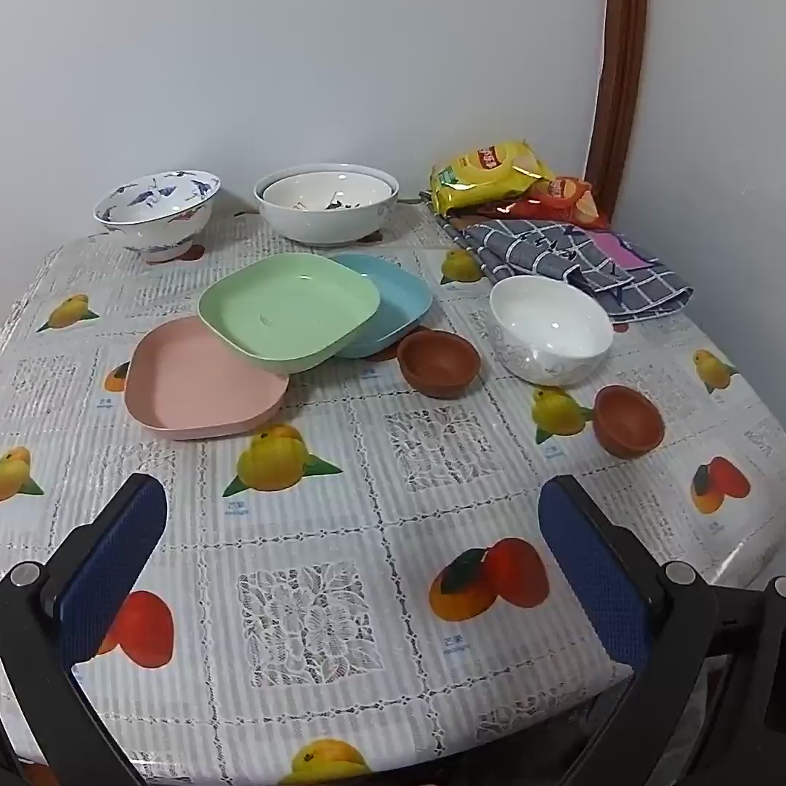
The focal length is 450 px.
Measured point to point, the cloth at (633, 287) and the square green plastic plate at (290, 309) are 0.422 m apart.
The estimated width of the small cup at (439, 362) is 0.071 m.
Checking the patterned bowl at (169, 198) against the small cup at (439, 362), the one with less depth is the small cup.
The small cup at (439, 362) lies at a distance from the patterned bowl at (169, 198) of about 0.477 m.
